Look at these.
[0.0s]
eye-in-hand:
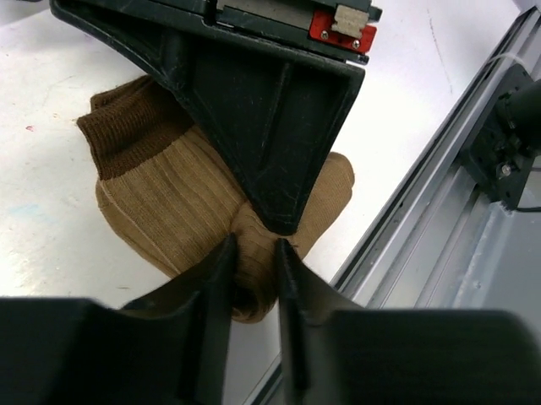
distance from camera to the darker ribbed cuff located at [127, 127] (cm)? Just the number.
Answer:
12.8
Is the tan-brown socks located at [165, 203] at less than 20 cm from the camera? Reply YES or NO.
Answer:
YES
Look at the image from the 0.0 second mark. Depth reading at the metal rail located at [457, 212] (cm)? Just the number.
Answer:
26.2
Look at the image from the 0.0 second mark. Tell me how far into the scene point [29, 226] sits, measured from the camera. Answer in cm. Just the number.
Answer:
13.6
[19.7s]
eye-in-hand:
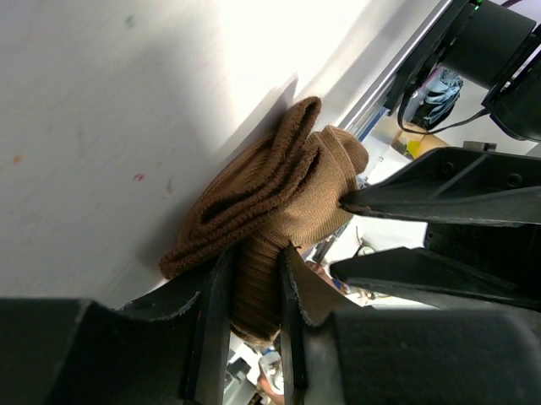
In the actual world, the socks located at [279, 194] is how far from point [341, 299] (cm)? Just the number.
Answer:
4.9
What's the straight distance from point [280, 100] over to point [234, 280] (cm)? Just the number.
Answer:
7.0
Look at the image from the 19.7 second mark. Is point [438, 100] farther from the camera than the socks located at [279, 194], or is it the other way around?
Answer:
point [438, 100]
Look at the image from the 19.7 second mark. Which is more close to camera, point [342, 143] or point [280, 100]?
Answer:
point [280, 100]
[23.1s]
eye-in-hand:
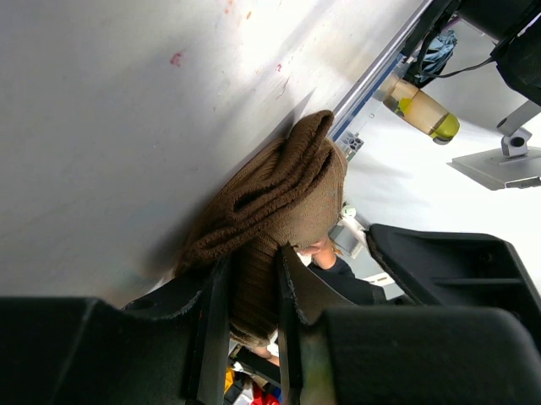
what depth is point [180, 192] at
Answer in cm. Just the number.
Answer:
8.8
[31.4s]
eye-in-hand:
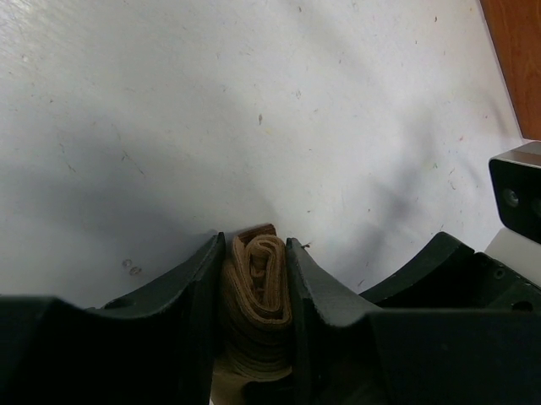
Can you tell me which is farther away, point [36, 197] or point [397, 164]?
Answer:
point [397, 164]
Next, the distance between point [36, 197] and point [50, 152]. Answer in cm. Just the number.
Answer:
1.6
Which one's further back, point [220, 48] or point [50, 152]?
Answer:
point [220, 48]
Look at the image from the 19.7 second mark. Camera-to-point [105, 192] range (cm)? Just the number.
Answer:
7.2
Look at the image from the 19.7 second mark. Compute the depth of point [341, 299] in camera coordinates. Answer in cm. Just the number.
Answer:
8.0
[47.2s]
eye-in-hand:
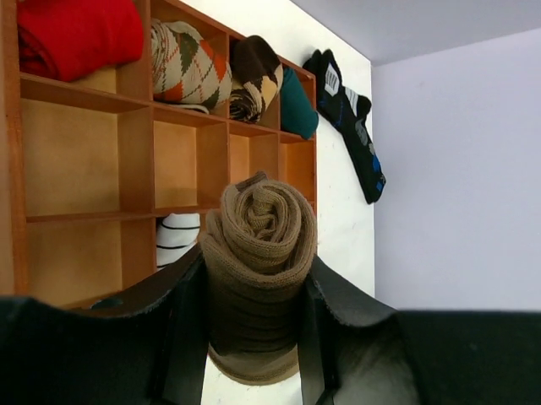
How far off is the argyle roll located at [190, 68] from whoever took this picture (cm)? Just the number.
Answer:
27.1
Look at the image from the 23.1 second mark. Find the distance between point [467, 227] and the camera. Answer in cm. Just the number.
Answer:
115.0
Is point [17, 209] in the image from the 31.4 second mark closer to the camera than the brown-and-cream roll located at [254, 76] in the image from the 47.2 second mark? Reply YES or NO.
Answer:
YES
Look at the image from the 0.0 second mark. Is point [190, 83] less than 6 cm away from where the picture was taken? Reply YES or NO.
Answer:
NO
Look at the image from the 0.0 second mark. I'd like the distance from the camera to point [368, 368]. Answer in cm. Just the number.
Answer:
3.0
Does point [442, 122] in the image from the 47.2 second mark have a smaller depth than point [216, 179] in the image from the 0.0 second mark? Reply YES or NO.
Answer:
NO
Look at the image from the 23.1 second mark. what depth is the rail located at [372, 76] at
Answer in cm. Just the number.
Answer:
25.8
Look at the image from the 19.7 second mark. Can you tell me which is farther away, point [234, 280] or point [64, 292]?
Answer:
point [234, 280]
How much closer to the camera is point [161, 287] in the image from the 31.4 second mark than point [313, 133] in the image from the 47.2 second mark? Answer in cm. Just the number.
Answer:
33.3
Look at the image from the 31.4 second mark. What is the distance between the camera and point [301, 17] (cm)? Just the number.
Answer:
14.6
